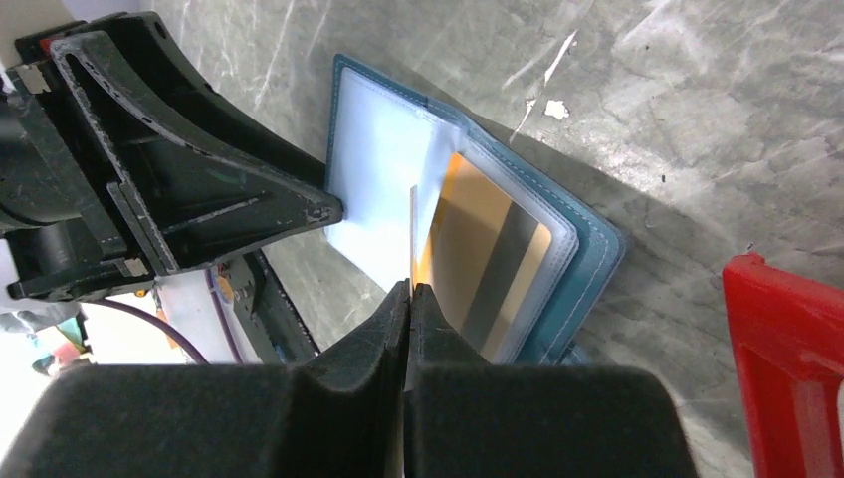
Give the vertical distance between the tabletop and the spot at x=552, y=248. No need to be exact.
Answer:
around 2 centimeters
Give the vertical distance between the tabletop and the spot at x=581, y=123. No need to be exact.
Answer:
around 0 centimeters
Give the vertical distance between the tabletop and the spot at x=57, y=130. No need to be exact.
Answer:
around 12 centimeters
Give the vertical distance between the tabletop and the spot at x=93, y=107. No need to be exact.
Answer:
around 11 centimeters
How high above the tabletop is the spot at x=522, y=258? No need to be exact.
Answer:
around 2 centimeters
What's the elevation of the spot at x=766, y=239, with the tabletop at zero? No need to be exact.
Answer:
around 0 centimeters
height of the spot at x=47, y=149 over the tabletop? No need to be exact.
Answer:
around 12 centimeters
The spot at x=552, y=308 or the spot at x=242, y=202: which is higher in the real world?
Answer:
the spot at x=242, y=202
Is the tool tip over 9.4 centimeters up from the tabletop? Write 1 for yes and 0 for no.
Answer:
0
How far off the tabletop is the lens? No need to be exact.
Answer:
around 13 centimeters
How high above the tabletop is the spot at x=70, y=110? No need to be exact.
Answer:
around 11 centimeters
